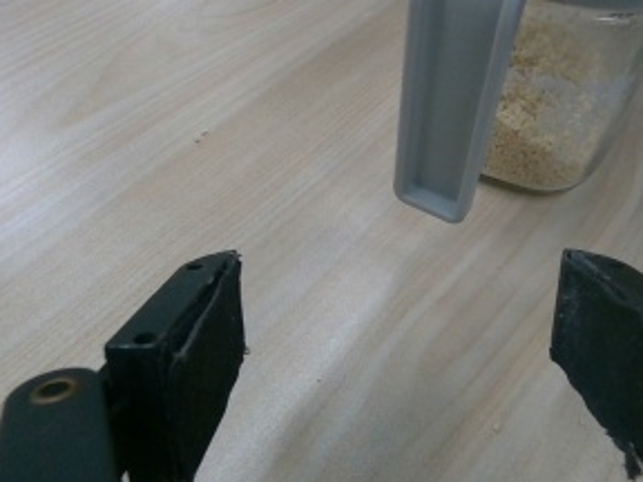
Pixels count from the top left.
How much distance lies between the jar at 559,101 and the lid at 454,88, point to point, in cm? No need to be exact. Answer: 5cm
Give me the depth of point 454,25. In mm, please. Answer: 99mm
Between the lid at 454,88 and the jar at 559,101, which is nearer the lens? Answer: The lid
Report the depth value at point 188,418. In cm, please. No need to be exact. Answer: 7cm
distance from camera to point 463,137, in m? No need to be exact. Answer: 0.11m
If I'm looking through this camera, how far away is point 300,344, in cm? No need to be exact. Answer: 14cm
